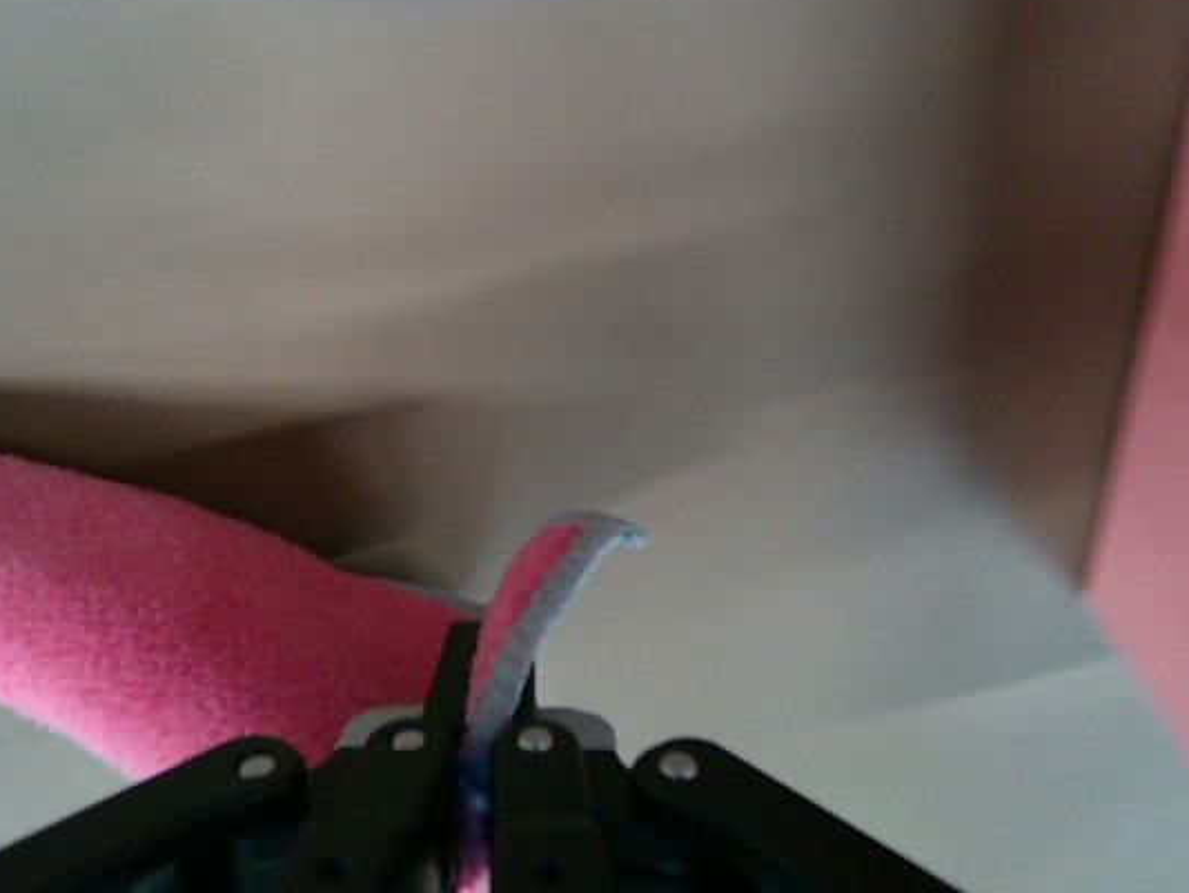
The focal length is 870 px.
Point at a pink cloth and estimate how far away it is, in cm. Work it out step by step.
Position in the image: (150, 626)
Edge pixels: (71, 737), (155, 495)
Span in pixels = √((155 − 71)² + (737 − 495)²) = 256 px
True span ≈ 5.3 cm
Distance = focal length × true span / span in pixels = 870 × 5.3 / 256 = 18.0 cm
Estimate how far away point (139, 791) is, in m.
0.10
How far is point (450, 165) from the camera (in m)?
0.19
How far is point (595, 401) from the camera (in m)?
0.23
